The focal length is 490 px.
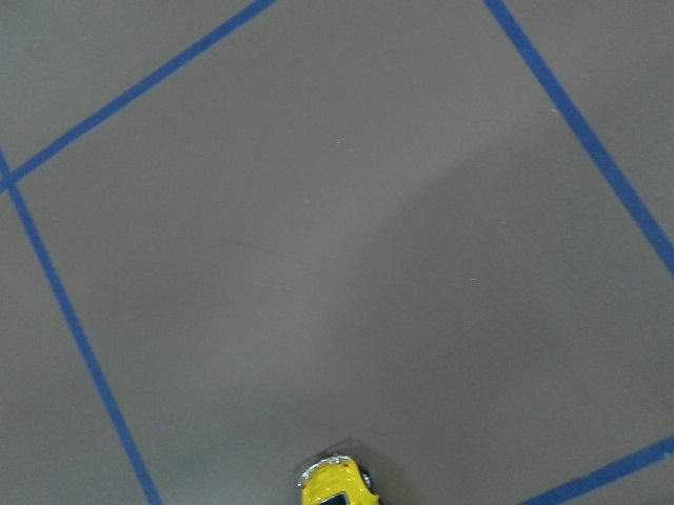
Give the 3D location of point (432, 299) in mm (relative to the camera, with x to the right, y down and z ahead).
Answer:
(64, 33, 329)

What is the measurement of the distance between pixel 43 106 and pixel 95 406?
0.834ft

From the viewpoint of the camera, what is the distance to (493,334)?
0.319m

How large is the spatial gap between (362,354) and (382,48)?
8.53 inches

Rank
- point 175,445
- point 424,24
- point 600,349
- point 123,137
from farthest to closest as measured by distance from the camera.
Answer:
point 123,137 → point 175,445 → point 424,24 → point 600,349

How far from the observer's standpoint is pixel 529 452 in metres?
0.310

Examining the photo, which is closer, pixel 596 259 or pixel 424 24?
pixel 596 259

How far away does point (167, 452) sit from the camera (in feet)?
1.206

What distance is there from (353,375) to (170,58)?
284 mm

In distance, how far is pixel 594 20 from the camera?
0.315 meters

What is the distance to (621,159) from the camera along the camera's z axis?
0.307 m

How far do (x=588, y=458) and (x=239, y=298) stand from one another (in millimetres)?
255

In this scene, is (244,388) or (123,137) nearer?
(244,388)

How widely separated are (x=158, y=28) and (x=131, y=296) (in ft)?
0.706

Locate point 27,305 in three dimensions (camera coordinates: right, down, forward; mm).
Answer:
(-258, 46, 404)

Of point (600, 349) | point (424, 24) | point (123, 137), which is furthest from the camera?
point (123, 137)

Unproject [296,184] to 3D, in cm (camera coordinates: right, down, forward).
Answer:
(-3.0, -4.8, 35.6)

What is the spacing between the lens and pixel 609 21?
31.3 cm

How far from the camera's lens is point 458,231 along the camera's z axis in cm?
32.8

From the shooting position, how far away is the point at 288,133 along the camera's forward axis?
0.359 m

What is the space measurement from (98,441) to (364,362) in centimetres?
22.4

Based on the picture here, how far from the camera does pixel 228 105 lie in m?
0.371
